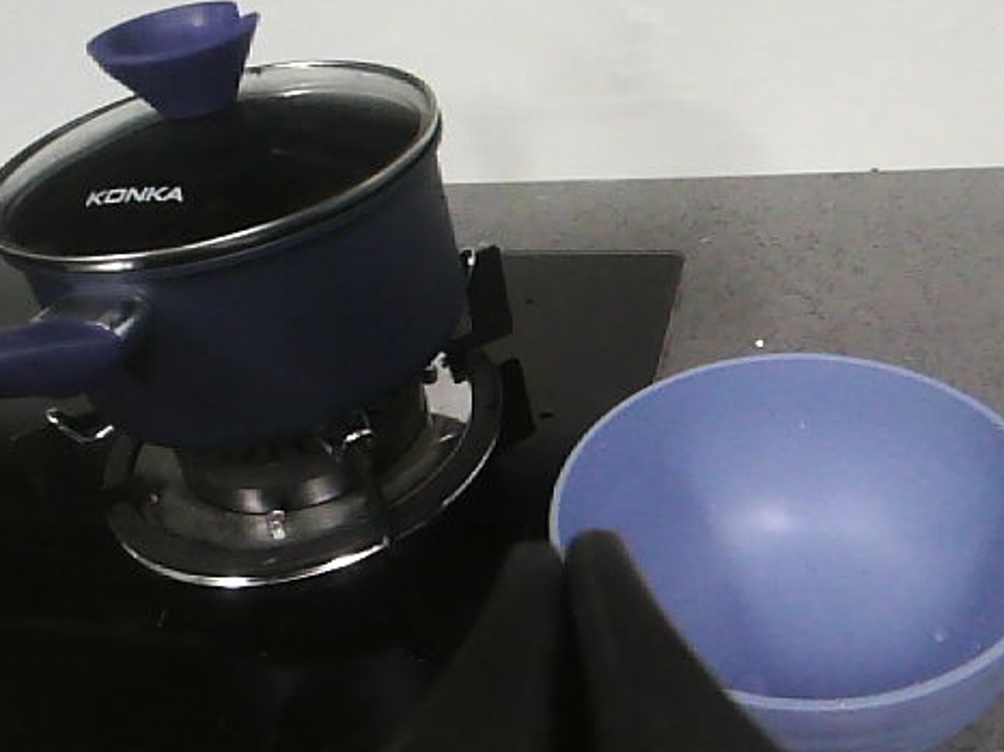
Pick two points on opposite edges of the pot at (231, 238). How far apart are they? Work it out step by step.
Actual span ≈ 16.7 cm
Edge pixels: (153, 16), (171, 445)
Span in the image = √((171 − 153)² + (445 − 16)²) = 429 px
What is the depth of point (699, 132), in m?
0.658
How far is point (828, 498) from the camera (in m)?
0.377
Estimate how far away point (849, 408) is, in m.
0.373
